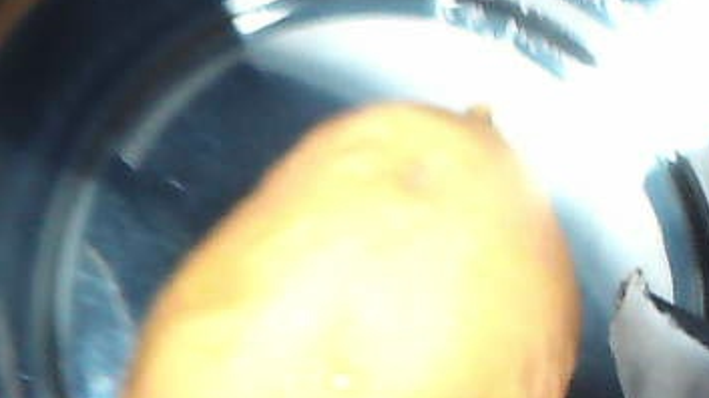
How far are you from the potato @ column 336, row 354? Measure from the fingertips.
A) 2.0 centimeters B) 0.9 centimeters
A)
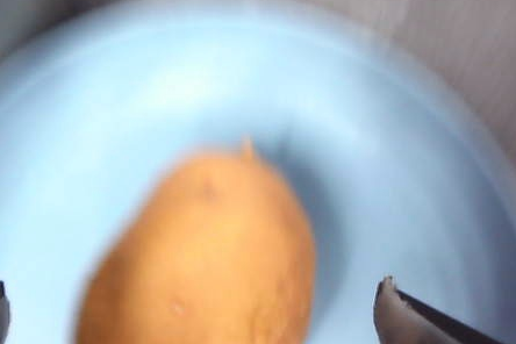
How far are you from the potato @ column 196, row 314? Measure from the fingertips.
1.0 centimeters
